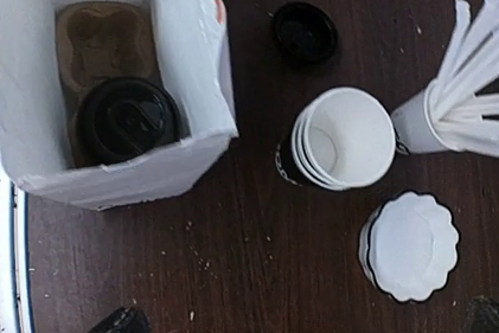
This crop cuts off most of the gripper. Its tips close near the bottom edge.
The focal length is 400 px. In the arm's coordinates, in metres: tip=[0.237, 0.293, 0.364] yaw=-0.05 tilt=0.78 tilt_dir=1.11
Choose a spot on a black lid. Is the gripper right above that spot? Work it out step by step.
Black lid: at (127, 117)
Where the gripper would land: (189, 254)
Error right in the image ≈ -0.065 m
Error up in the image ≈ 0.112 m
Image right, in the arm's axes = (cos(yaw), sin(yaw)) = (cos(-0.05), sin(-0.05)) = (0.999, -0.050)
Image up, in the arm's axes = (-sin(yaw), cos(yaw)) = (0.050, 0.999)
Move = error right × image right + error up × image up = -0.065 × (0.999, -0.050) + 0.112 × (0.050, 0.999) = (-0.059, 0.115) m
Target = tip + move = (0.237, 0.293) + (-0.059, 0.115) = (0.178, 0.408) m
Distance to move = √((-0.059)² + 0.115²) = 0.129 m
Lined up (within 0.02 m)? 0.129 ≥ 0.02, so no
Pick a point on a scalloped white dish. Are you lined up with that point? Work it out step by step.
Scalloped white dish: at (409, 237)
Where the gripper would land: (189, 254)
Error right in the image ≈ 0.275 m
Error up in the image ≈ 0.013 m
Image right, in the arm's axes = (cos(yaw), sin(yaw)) = (cos(-0.05), sin(-0.05)) = (0.999, -0.050)
Image up, in the arm's axes = (-sin(yaw), cos(yaw)) = (0.050, 0.999)
Move = error right × image right + error up × image up = 0.275 × (0.999, -0.050) + 0.013 × (0.050, 0.999) = (0.275, -0.001) m
Target = tip + move = (0.237, 0.293) + (0.275, -0.001) = (0.512, 0.292) m
Distance to move = √(0.275² + (-0.001)²) = 0.275 m
Lined up (within 0.02 m)? 0.275 ≥ 0.02, so no
